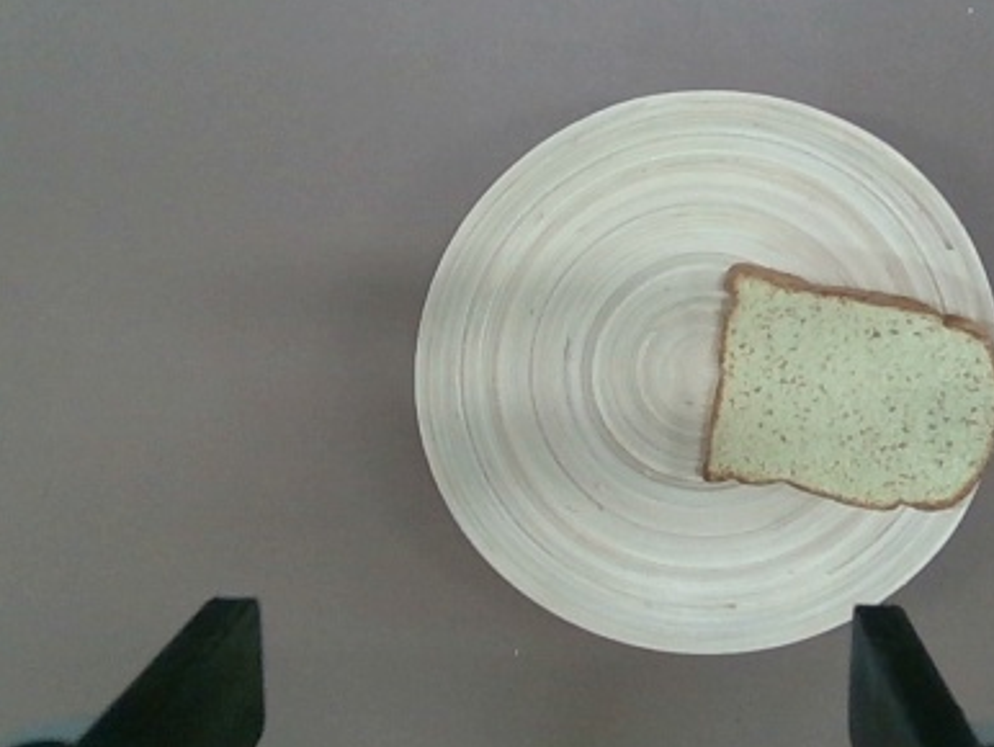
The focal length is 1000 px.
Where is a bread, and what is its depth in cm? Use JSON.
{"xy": [858, 395], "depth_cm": 49.6}
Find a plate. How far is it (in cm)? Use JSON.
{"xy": [567, 351], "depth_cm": 52.7}
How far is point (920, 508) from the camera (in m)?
0.501
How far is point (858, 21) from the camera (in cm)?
50.8
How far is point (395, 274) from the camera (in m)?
0.537
